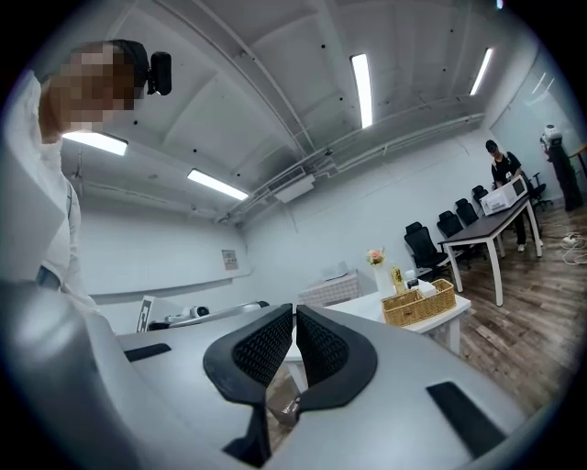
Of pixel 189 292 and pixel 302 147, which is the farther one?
pixel 302 147

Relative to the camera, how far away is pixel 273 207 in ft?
12.079

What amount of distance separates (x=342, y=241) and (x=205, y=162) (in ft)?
10.063

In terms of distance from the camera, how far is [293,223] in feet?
11.122

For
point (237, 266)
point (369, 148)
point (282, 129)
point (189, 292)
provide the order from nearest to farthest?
point (282, 129) < point (189, 292) < point (369, 148) < point (237, 266)

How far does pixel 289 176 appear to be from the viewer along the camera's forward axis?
2.601m

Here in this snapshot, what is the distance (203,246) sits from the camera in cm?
275.0

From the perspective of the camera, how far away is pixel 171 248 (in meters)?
2.132

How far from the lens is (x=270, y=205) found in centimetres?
362.5

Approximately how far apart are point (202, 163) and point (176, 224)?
1353 millimetres

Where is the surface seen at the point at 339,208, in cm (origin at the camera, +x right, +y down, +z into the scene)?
(102.8, -63.0, 296.2)

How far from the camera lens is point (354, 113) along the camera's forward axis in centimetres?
214.5

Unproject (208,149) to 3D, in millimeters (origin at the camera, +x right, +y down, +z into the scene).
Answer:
(-1393, -1445, 1837)

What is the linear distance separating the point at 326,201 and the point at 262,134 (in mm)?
1920

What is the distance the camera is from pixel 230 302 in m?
2.817

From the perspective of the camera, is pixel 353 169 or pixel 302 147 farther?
pixel 353 169

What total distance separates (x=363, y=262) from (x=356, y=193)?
1.519 m
